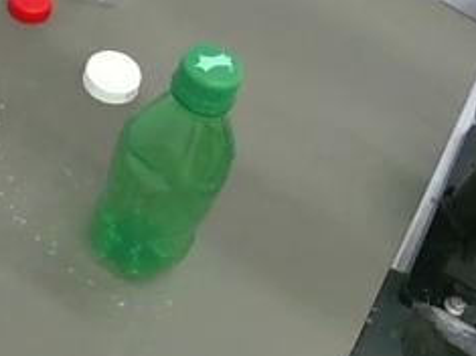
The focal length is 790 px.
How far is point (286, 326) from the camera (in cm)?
49.0
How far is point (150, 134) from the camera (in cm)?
39.0
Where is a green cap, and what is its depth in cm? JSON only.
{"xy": [207, 77], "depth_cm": 36.0}
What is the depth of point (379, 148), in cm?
60.1
